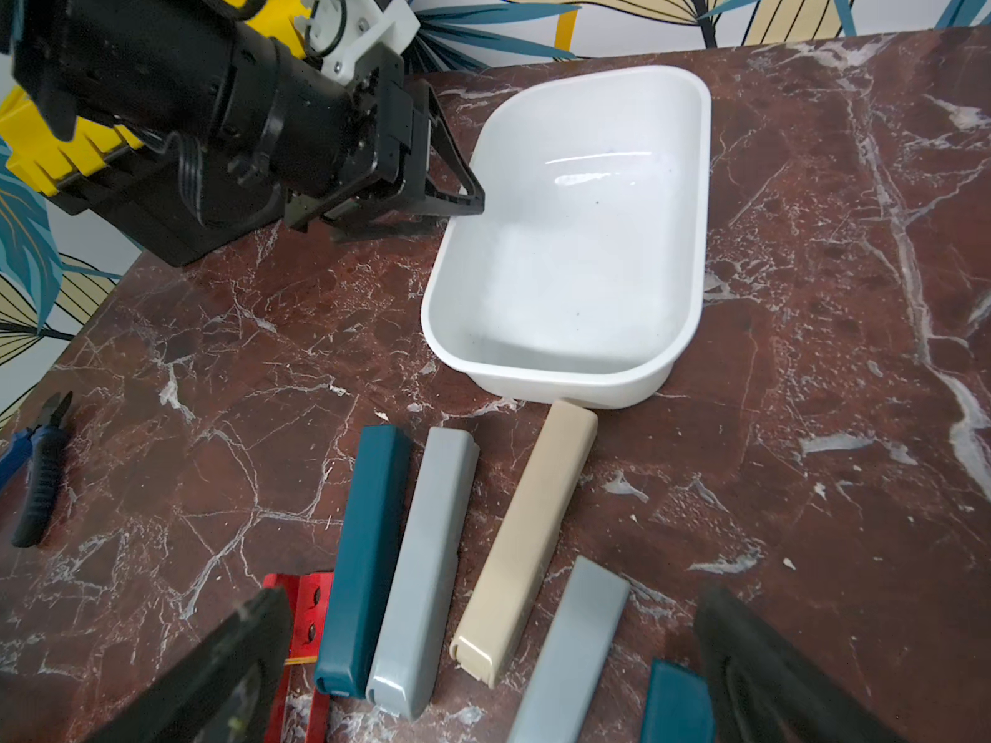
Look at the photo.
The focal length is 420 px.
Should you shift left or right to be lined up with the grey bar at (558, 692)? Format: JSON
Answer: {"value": "right"}
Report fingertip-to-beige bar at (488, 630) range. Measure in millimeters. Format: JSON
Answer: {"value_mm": 139}
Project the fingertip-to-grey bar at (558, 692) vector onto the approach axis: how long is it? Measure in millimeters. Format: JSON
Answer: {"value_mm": 47}
